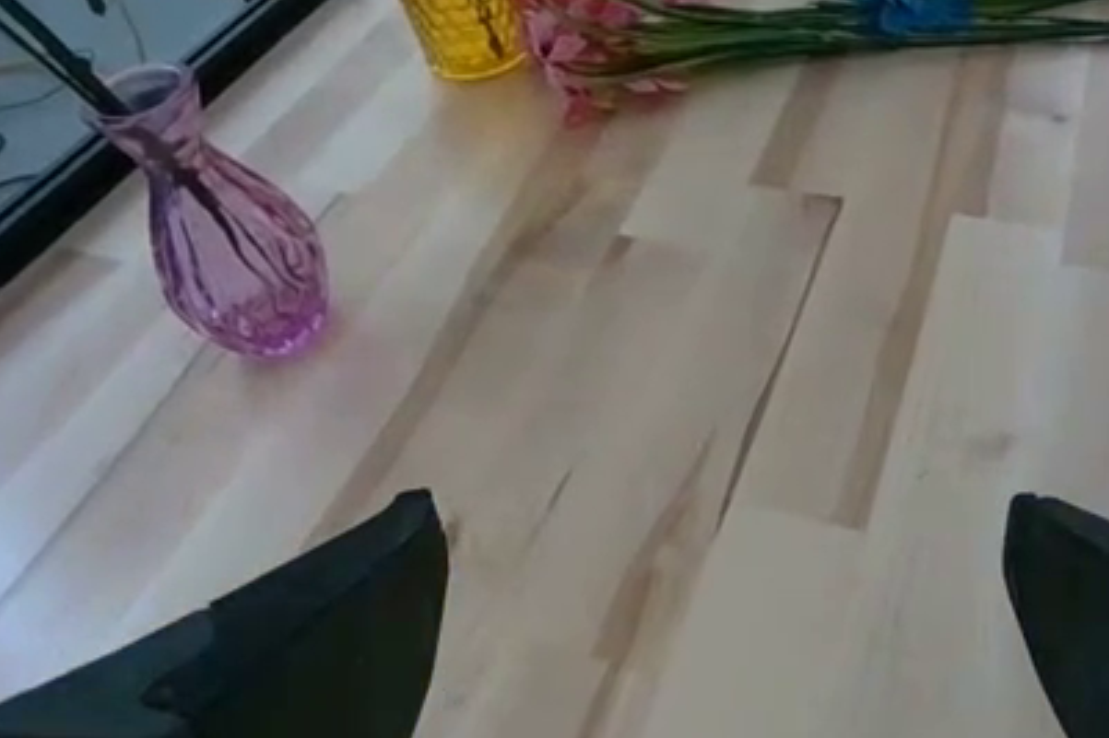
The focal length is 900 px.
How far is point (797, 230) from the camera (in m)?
0.369
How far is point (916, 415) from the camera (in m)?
0.302
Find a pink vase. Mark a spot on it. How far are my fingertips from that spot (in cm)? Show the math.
Where the fingertips would meet: at (732, 532), depth ≈ 11.0 cm
Pink vase: at (233, 233), depth ≈ 32.1 cm
Ahead = object depth - fingertip depth = 32.1 - 11.0 = 21.1 cm
Right of the fingertips ≈ -16.0 cm
Down from the fingertips ≈ -7.0 cm
Straight-line distance = √(ahead² + right² + down²) = √(21.1² + (-16.0)² + (-7.0)²) = 27.4 cm
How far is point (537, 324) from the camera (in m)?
0.352
